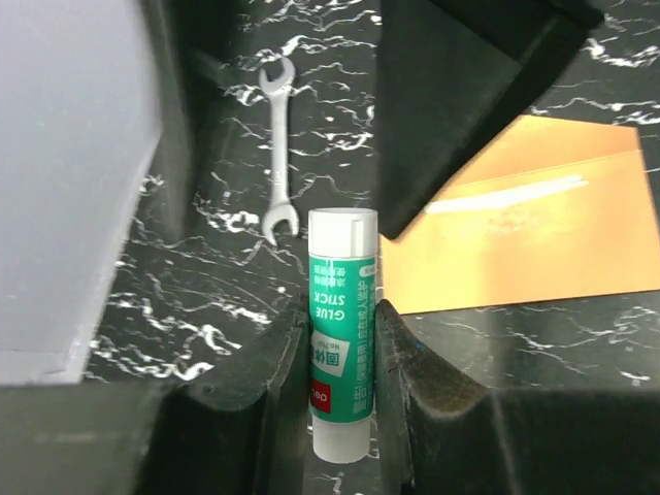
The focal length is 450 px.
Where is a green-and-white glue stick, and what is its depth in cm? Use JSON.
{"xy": [343, 232], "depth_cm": 11.6}
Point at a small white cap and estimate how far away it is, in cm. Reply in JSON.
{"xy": [340, 438], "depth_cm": 12.7}
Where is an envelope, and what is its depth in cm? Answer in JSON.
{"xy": [535, 231], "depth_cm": 36.5}
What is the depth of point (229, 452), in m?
0.050
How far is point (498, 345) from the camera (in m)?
0.361
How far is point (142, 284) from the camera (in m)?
0.543
